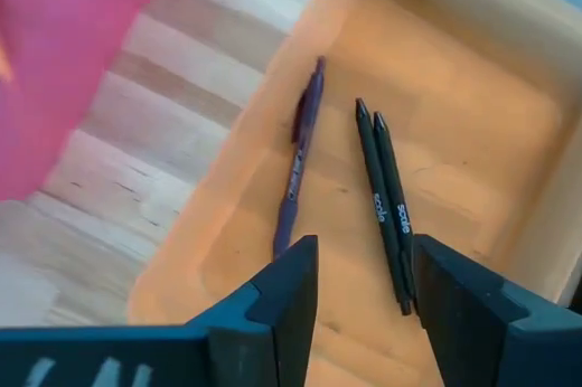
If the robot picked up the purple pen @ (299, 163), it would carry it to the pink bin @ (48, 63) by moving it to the left in the frame.
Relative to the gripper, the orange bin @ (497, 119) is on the right.
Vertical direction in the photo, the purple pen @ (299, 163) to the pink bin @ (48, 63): up.
